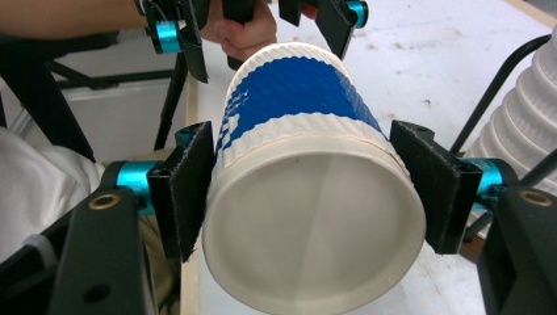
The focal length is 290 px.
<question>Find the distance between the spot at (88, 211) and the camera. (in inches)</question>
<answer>2.5</answer>
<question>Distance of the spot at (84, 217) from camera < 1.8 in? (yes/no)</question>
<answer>No</answer>
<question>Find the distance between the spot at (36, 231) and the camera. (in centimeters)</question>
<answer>25.8</answer>
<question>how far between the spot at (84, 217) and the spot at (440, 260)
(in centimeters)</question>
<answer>22.9</answer>
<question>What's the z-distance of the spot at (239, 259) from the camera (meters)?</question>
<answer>0.081</answer>
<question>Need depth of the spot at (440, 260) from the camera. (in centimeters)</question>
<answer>20.9</answer>
